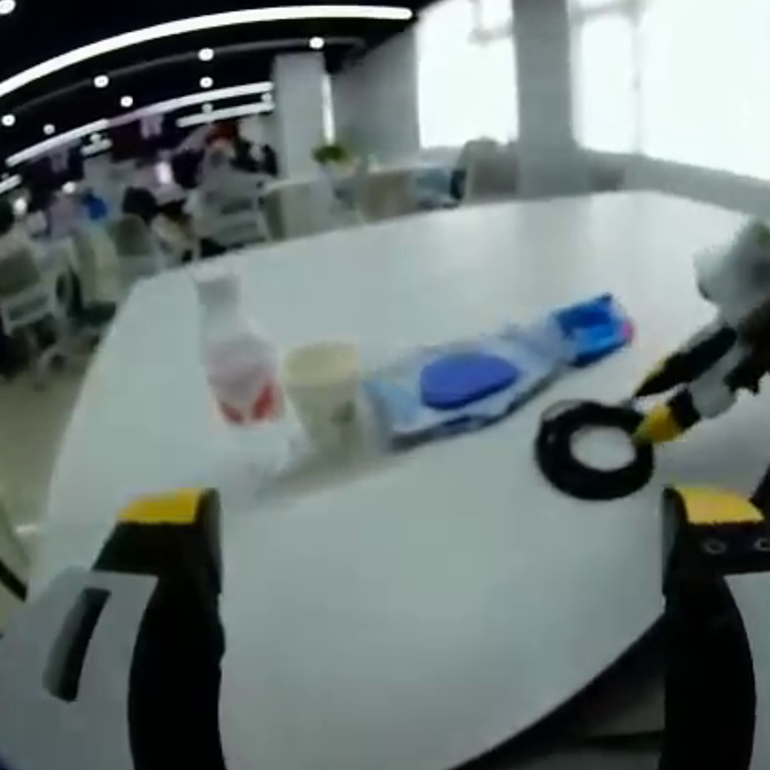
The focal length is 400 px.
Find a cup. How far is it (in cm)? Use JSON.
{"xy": [325, 368], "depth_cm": 32.3}
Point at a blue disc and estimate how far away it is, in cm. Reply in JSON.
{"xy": [463, 378], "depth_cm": 41.6}
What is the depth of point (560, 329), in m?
0.460
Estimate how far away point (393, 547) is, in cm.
25.1
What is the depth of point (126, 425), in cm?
36.0
